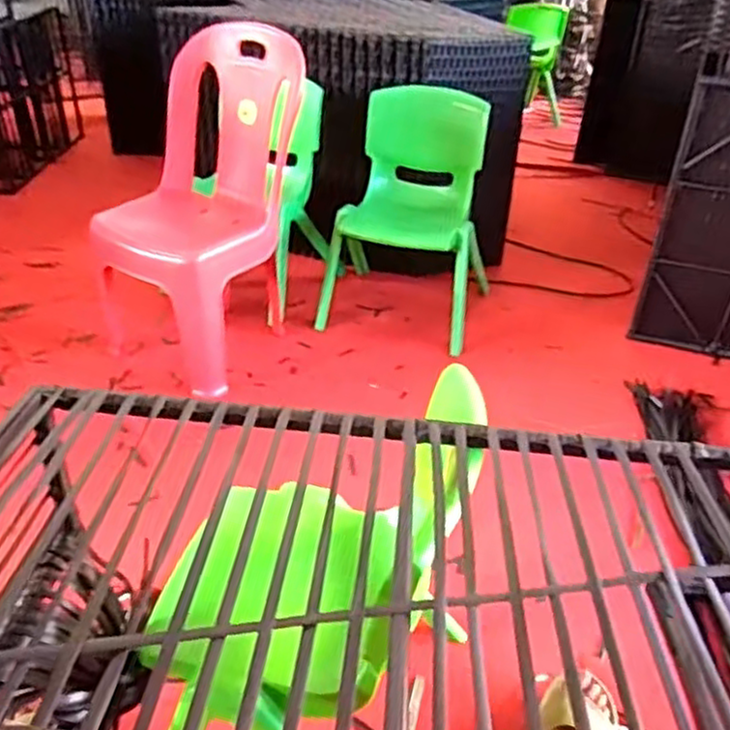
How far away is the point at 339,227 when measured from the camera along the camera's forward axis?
1.680 m

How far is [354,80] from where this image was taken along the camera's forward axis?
1.831 metres

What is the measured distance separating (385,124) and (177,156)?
19.44 inches

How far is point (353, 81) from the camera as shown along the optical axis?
183.2 cm

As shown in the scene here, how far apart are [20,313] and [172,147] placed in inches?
23.45

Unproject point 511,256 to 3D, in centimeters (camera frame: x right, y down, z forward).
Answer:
(46.2, -33.9, 226.4)

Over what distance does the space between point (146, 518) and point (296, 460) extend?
0.773 feet

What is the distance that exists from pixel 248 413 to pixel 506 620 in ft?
1.516

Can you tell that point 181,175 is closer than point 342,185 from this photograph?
Yes

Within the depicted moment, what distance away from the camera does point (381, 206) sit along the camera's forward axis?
5.818 feet

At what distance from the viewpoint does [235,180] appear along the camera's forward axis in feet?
5.392

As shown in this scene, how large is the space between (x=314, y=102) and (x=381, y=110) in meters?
0.159

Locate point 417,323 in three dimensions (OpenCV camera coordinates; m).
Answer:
(0.131, -0.103, 1.800)

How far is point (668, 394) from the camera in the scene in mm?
1543

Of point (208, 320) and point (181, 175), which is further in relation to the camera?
point (181, 175)

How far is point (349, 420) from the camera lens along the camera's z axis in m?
0.616

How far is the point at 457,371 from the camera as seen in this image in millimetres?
746

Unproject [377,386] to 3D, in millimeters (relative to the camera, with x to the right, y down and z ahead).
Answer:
(27, 47, 1549)

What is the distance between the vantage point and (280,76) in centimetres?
150.5

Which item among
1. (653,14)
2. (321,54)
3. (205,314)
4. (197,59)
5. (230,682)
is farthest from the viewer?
(653,14)

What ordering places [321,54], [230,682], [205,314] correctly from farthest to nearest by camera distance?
[321,54], [205,314], [230,682]

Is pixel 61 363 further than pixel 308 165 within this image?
No

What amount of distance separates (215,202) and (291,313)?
12.58 inches
